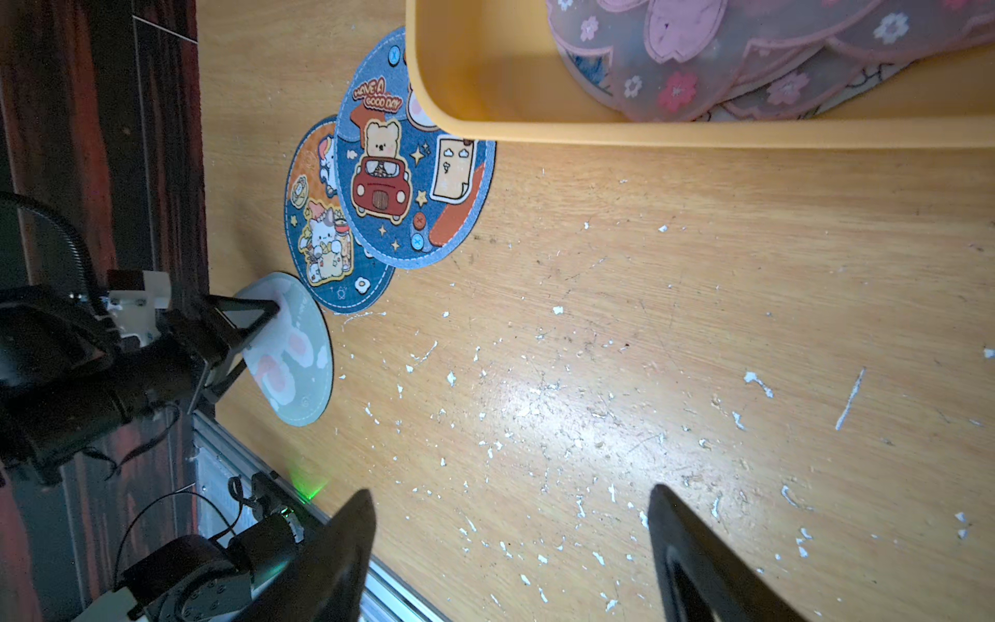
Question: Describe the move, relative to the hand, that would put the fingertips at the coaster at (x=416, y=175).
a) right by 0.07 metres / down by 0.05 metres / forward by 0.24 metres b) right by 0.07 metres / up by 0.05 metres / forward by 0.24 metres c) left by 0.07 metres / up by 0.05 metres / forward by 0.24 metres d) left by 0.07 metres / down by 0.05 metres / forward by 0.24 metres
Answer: c)

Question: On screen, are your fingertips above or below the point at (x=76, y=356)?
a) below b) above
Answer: a)

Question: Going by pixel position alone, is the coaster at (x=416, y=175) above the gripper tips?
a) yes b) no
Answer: a)

